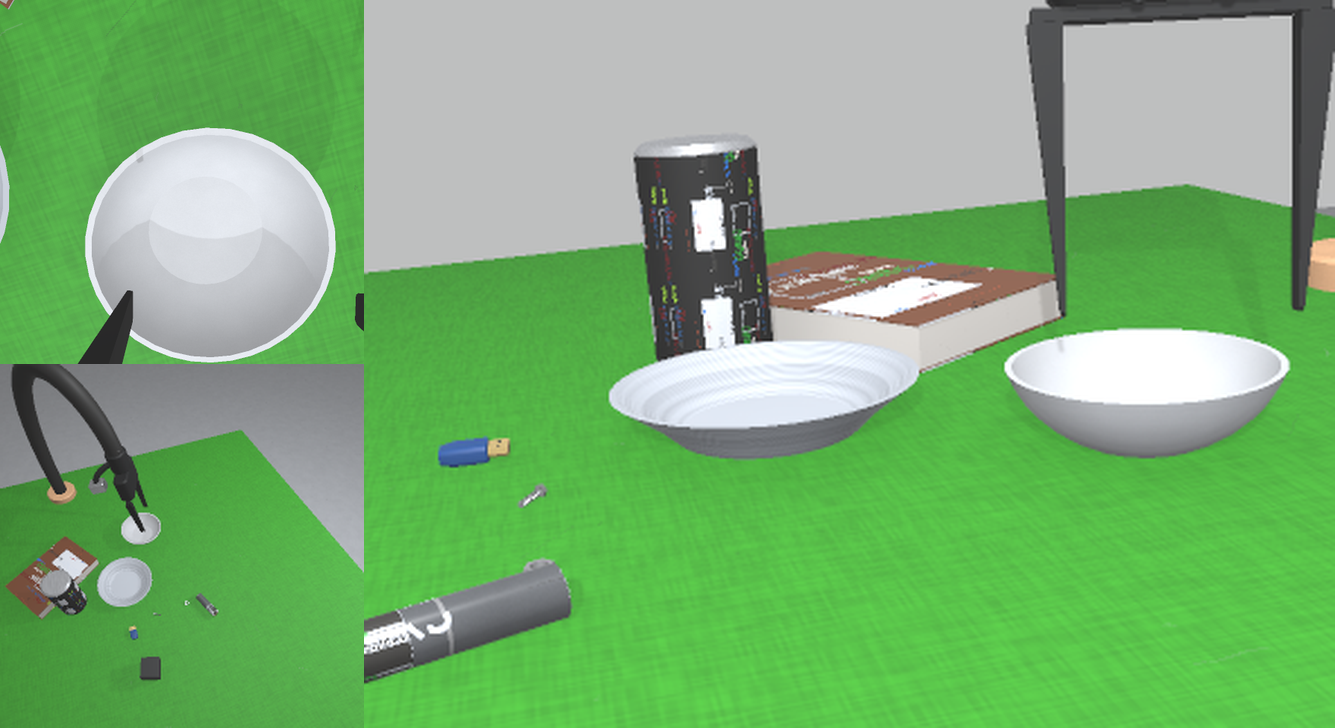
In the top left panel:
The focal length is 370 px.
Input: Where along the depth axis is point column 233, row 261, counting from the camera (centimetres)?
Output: Around 20.7 cm.
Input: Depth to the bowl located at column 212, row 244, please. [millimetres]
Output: Maybe 204 mm.
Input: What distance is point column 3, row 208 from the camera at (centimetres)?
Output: Around 18.0 cm.
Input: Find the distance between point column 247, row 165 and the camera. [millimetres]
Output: Roughly 186 mm from the viewpoint.
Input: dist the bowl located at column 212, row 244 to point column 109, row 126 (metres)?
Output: They're about 0.084 m apart.
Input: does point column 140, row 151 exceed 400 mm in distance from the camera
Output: no
